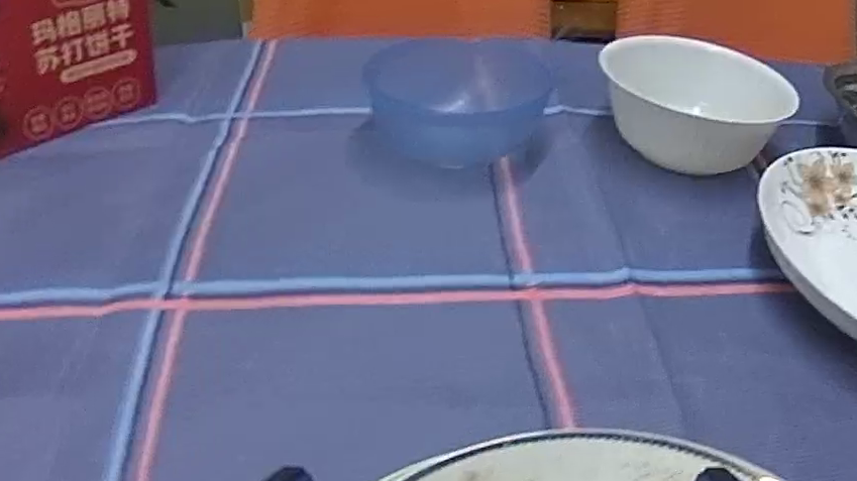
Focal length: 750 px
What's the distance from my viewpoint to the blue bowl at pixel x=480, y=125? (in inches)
14.4 in
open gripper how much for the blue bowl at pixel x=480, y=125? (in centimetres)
8.9 cm
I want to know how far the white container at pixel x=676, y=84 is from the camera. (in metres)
0.458 m
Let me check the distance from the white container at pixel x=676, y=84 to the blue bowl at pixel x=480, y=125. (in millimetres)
157 mm
